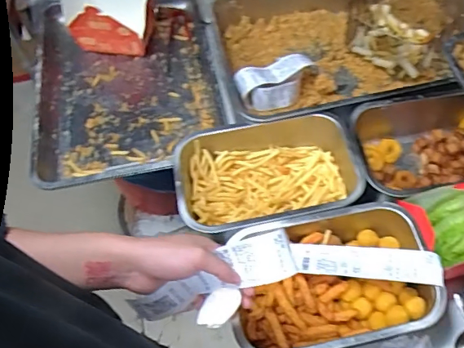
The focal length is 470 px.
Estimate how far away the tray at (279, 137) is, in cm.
85.8
